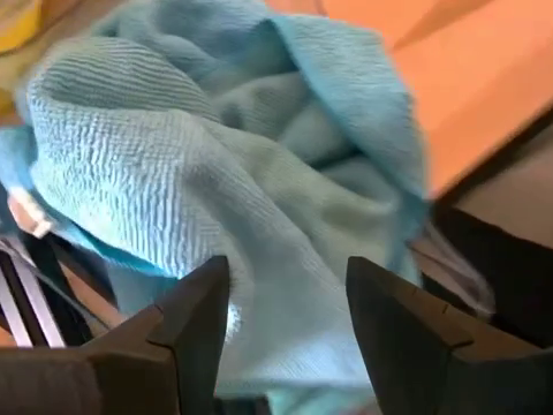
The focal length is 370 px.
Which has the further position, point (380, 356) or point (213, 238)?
point (213, 238)

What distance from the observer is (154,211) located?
119 millimetres

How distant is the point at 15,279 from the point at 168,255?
9.2cm

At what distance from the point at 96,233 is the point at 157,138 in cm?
4.0

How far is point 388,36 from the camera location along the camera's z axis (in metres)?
0.262

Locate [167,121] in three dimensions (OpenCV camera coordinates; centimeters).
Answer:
(-3.7, -2.9, 12.6)

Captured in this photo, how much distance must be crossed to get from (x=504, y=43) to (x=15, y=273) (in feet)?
1.159

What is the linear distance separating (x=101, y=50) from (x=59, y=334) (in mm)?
119

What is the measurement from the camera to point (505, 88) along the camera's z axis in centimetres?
30.5

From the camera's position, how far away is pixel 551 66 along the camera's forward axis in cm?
31.1

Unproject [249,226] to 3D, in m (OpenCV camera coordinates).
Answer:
(-0.010, 0.007, 0.131)

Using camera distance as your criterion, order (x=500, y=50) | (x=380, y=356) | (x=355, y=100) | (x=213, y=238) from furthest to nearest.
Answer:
(x=500, y=50) → (x=355, y=100) → (x=213, y=238) → (x=380, y=356)

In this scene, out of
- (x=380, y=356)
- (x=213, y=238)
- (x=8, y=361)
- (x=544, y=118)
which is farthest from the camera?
(x=544, y=118)

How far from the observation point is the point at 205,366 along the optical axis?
0.075 m

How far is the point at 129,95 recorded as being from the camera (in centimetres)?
13.7

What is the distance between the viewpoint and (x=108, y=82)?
0.133m

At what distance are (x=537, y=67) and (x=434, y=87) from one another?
0.311ft

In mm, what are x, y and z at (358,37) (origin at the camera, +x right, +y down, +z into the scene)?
(37, -77, 171)

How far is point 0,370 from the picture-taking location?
0.109 feet

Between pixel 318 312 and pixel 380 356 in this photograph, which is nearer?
pixel 380 356

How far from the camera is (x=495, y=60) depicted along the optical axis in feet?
0.964

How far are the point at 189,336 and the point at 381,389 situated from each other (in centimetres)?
4.7

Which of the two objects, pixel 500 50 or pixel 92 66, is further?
pixel 500 50
